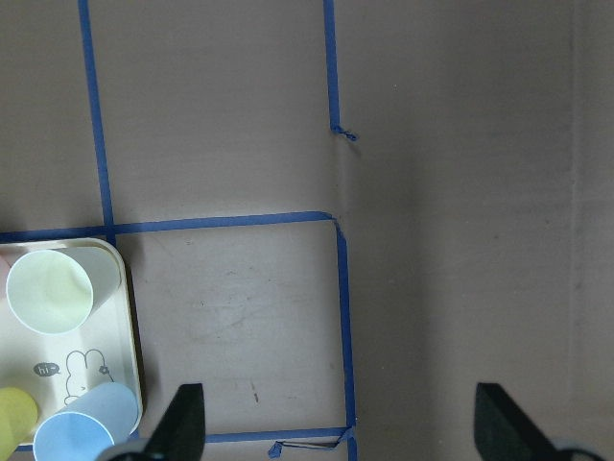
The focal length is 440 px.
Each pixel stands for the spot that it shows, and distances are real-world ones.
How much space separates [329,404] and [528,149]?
1.114 ft

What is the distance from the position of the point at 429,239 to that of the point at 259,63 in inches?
9.74

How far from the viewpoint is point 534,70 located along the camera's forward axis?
43.9 cm

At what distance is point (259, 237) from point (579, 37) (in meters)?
0.375

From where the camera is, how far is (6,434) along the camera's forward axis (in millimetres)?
430

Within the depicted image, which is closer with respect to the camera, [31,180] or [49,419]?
[49,419]

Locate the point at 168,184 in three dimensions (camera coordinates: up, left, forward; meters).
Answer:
(0.049, 0.145, 0.458)

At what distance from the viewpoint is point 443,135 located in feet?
1.471

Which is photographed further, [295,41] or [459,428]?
[459,428]

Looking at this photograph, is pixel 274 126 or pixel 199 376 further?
pixel 199 376

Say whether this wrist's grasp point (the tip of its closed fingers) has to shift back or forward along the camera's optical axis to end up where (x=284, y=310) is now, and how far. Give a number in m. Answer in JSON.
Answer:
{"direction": "forward", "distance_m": 0.314}

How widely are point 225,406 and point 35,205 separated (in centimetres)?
29.5

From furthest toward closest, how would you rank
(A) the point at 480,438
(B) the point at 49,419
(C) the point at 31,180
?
(C) the point at 31,180, (B) the point at 49,419, (A) the point at 480,438

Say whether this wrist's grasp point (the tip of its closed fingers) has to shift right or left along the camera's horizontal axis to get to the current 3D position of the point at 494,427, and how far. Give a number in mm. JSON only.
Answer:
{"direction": "right", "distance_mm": 42}

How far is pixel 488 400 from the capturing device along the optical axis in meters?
0.135

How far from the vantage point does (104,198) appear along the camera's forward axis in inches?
18.16

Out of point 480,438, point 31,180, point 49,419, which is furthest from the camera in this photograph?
point 31,180

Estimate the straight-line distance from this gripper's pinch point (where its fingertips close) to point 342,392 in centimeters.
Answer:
34.6

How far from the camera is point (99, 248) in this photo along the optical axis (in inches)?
17.94

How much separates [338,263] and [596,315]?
0.280 metres

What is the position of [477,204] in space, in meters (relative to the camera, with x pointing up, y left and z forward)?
(0.029, -0.172, 0.457)

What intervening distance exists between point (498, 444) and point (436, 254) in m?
0.348

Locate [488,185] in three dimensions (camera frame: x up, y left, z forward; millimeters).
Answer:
(47, -183, 455)

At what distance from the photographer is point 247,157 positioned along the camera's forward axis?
45.3cm

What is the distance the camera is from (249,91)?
17.51 inches

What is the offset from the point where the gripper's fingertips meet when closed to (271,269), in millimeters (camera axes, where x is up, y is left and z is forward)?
(18, 53, 308)

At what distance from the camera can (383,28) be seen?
0.436 meters
